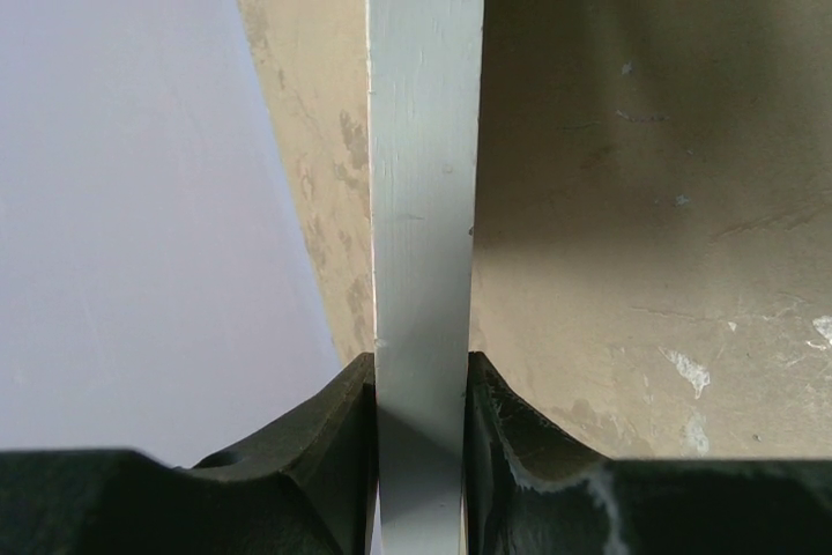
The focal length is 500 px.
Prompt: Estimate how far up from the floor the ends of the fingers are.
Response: The tips are 6.2 in up.

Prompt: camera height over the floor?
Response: The camera is at 9.2 in.

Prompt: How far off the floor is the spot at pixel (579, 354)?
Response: It's 0.0 in up.

